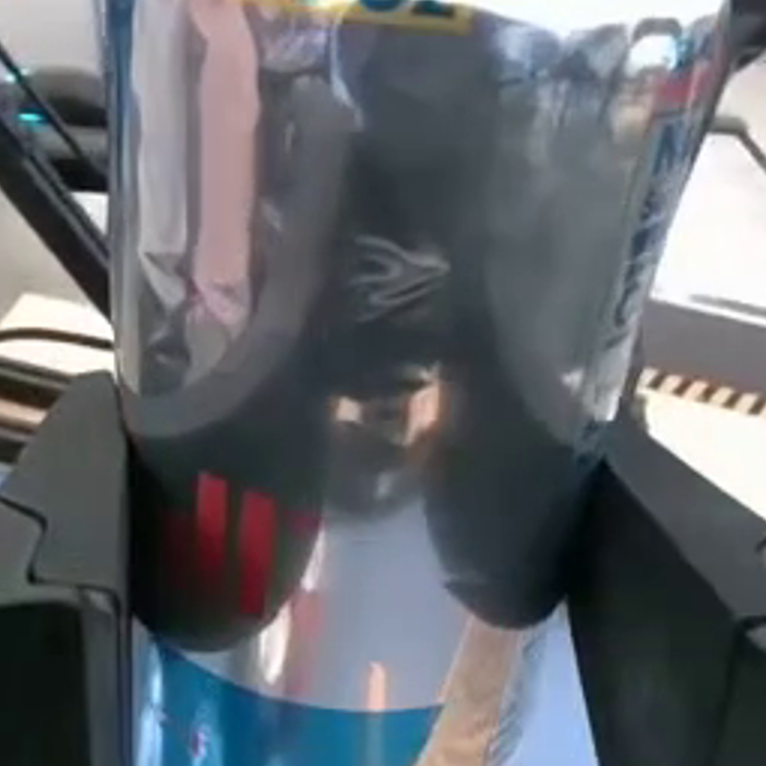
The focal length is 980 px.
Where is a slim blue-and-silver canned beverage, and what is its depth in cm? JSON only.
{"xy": [419, 31], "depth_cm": 6.6}
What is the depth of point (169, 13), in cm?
7.2
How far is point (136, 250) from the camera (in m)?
0.082
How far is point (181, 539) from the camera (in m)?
0.086
